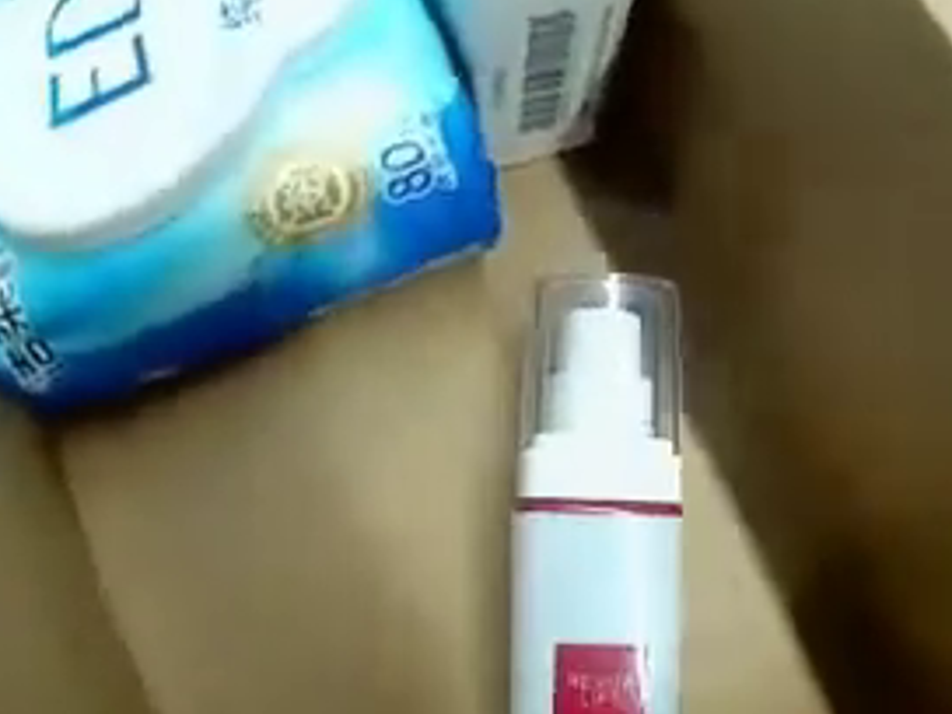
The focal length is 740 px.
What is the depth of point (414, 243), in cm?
11.6
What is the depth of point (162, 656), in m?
0.128
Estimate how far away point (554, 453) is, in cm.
9.7
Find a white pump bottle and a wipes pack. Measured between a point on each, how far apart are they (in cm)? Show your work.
White pump bottle: pixel (586, 589), depth ~ 9.6 cm
Wipes pack: pixel (183, 64), depth ~ 8.6 cm
Offset across the image ~ 9.4 cm
Depth offset = 9.6 - 8.6 = 1.0 cm
Straight-line distance = sqrt(offset across the image**2 + depth offset**2) = sqrt(9.4**2 + 1.0**2) = 9.5 cm
